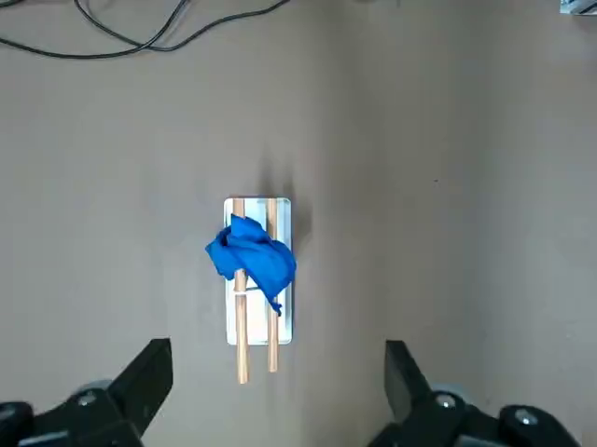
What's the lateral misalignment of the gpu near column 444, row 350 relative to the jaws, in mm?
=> No gpu in view
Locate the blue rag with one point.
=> column 252, row 257
